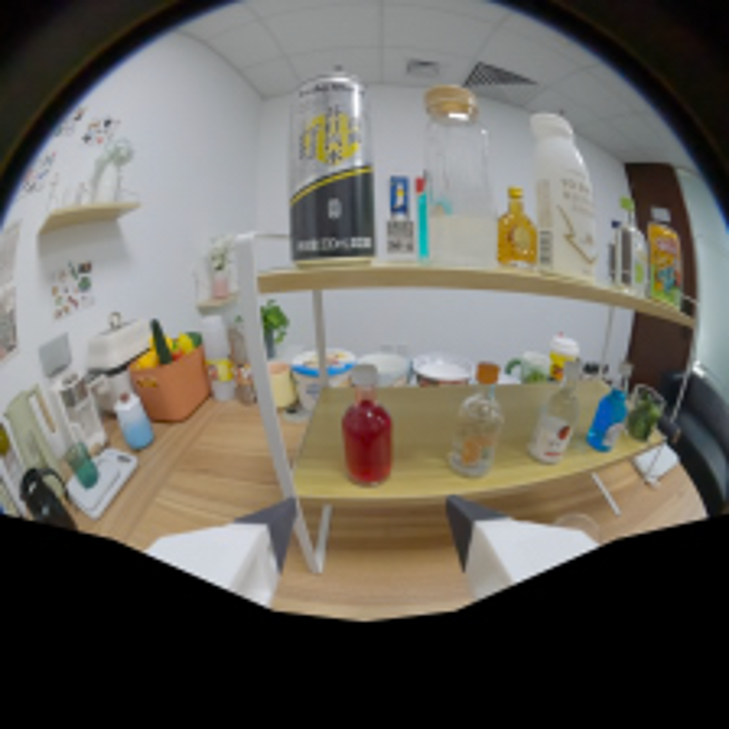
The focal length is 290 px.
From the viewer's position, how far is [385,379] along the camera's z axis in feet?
1.954

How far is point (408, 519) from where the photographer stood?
13.96 inches

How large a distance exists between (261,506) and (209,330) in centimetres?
43.1

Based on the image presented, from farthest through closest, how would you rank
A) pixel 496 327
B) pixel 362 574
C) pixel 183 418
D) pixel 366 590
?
pixel 496 327 → pixel 183 418 → pixel 362 574 → pixel 366 590

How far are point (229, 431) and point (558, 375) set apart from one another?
819mm

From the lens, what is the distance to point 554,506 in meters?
0.328

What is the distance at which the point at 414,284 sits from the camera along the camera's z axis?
146 mm

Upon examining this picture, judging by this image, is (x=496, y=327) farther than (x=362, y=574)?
Yes

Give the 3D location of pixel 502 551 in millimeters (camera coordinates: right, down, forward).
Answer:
(42, 57, 65)

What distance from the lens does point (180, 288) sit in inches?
40.30

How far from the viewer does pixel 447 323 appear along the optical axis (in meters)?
2.000

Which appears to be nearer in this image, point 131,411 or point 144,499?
point 144,499

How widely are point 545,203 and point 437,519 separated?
39.1 centimetres

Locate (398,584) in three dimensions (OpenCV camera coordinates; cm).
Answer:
(4.0, 25.4, 25.7)

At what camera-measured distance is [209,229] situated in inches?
46.77

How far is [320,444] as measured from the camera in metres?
0.275

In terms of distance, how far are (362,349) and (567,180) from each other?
1975mm

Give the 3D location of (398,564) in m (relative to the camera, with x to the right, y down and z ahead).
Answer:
(0.042, 0.243, 0.285)

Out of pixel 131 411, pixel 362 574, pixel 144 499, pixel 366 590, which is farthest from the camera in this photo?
pixel 131 411

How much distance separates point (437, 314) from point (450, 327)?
0.464 ft

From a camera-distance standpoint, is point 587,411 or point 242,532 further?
point 587,411

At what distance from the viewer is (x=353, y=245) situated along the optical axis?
0.504 feet

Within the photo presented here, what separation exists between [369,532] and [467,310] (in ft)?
6.200
